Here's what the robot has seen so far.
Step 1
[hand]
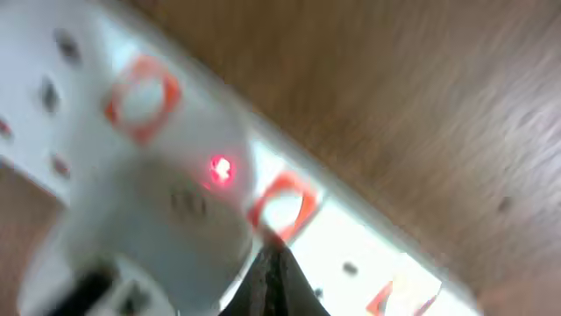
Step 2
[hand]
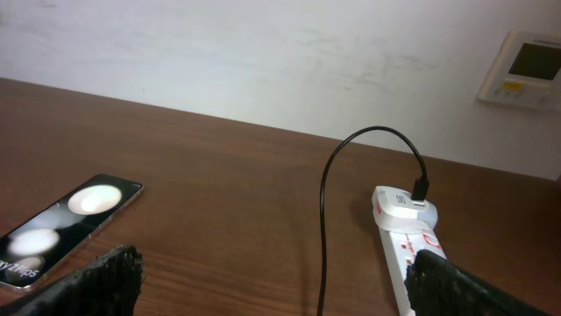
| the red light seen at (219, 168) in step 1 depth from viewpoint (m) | 0.09 |
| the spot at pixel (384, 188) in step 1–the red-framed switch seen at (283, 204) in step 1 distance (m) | 0.04 |
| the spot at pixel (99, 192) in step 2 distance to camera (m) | 0.36 |
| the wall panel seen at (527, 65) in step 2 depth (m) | 0.51 |
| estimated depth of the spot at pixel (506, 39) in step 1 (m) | 0.09 |
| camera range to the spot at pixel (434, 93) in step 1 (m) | 0.10 |
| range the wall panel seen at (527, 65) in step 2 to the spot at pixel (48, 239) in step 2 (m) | 0.76 |
